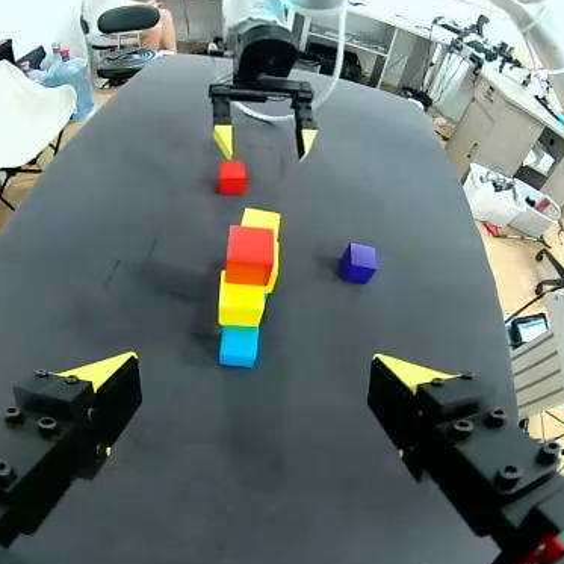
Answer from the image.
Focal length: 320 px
Operator: Moving the yellow cube at (241, 300) horizontally to reach the purple cube at (357, 265): right or left?
Robot: Right
Operator: What horizontal direction, left or right, takes the purple cube at (357, 265) to the red cube at (250, 250) in this picture?
Robot: Left
Operator: Taking the purple cube at (357, 265) as the reference, is the red cube at (250, 250) closer or farther from the camera's point of view?
Robot: Closer
Operator: Is the width of the red cube at (250, 250) greater than 6 centimeters? Return a boolean.
Robot: False
Operator: Look at the purple cube at (357, 265). Is the yellow cube at (241, 300) closer to the camera than that, or farther?
Robot: Closer
